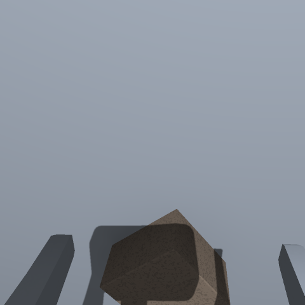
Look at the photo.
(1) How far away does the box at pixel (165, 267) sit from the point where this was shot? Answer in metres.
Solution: Depth: 0.199 m.
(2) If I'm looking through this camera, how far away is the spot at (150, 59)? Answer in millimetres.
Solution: The depth is 178 mm.
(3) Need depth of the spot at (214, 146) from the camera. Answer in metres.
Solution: Estimated at 0.199 m.
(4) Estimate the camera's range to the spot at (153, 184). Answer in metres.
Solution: The depth is 0.218 m.
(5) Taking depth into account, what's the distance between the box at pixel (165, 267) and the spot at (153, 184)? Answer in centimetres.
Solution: It's about 5.3 cm.
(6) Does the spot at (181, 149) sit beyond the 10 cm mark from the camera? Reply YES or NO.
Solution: YES
